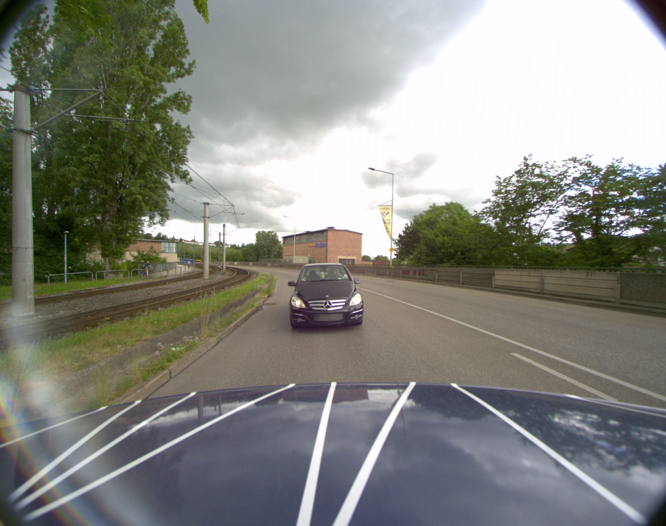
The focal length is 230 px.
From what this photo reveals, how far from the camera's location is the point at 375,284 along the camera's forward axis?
55.3 ft

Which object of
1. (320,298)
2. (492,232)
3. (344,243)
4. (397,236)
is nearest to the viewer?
(320,298)

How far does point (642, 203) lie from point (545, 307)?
9401 mm

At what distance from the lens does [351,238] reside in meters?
56.8

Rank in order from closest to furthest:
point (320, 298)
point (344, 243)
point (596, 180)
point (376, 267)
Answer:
1. point (320, 298)
2. point (596, 180)
3. point (376, 267)
4. point (344, 243)

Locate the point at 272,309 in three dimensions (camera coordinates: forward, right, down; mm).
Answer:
(9048, -2404, 1684)

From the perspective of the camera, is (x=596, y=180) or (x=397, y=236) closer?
(x=596, y=180)

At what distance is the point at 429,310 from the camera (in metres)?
7.98

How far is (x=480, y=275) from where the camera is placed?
1183cm

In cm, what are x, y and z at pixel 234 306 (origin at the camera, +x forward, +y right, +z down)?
(746, -317, 131)

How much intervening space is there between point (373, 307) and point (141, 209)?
22687 mm

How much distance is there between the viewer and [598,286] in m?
7.21

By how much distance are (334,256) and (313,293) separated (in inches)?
1892

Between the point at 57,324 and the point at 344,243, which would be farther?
the point at 344,243

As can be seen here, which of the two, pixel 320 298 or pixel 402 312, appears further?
pixel 402 312

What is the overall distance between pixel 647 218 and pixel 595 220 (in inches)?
75.1

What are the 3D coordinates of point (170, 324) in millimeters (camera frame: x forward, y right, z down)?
(5289, -3706, 1331)

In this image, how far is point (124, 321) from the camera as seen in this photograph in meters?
6.72

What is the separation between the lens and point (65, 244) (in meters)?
20.2

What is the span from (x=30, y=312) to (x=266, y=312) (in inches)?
270

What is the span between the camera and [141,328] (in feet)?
16.6

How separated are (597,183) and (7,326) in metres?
25.1

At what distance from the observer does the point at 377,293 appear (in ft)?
40.3
